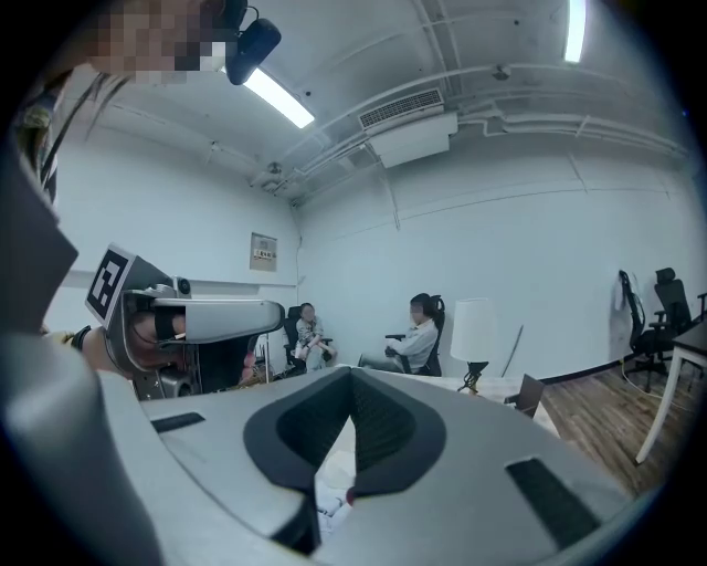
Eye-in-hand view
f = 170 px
[request] How far does the camera sit from the point at column 208, row 264? [metres] A rough figure will do.
[reply] 1.5
[request] Depth of the point at column 273, row 289 from the viewer? [metres] A rough figure will do.
[reply] 2.3
[request] Who's closer to the camera, the point at column 314, row 353 or the point at column 440, row 295?
[reply] point at column 440, row 295
